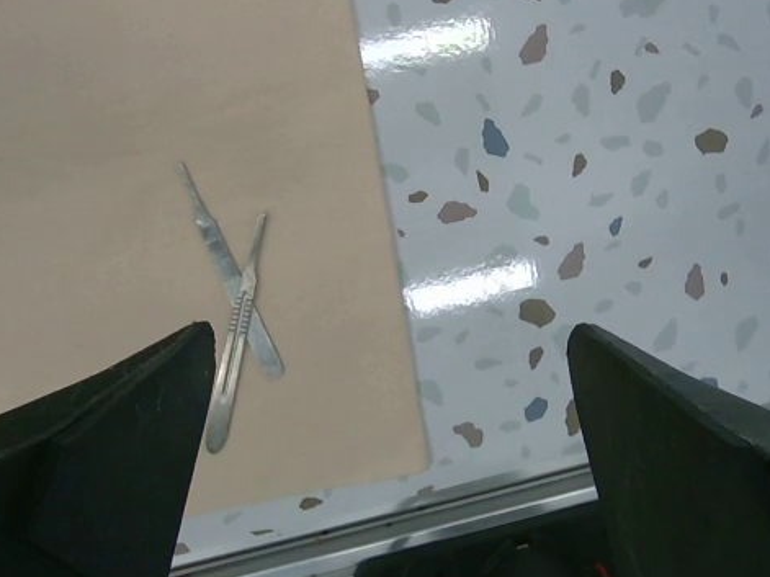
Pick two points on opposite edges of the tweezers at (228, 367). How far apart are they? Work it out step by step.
Physical size: about 13.4 cm
Endpoints: (212, 452), (259, 216)
Size in pixels = sqrt((259 - 212)^2 + (452 - 216)^2) = 241 px
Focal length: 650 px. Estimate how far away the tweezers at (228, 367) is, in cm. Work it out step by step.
Distance from the camera = focal length * physical size / size in pixels = 650 * 13.4 / 241 = 36.1 cm
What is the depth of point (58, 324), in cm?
33.8
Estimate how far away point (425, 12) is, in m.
0.332
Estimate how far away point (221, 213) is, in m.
0.337
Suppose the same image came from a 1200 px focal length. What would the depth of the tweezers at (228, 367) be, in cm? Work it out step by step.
Distance from the camera = focal length * physical size / size in pixels = 1200 * 13.4 / 241 = 66.7 cm
